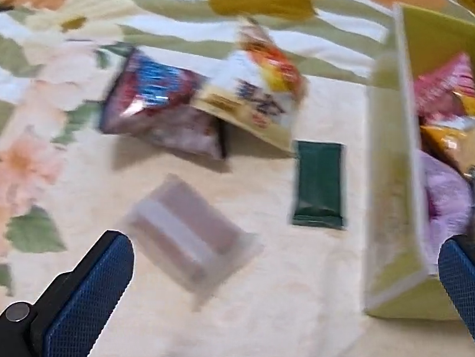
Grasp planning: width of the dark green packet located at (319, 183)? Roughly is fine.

Best guess: 5 centimeters.

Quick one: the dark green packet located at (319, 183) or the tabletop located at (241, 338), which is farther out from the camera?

The dark green packet is farther.

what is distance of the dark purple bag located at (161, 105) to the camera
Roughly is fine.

About 31 centimeters from the camera.

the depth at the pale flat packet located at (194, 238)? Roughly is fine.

Somewhere near 28 centimeters.

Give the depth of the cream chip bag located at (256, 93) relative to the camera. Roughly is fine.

Its depth is about 34 centimeters.

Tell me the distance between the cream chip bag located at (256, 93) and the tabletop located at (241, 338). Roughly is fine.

approx 22 centimeters

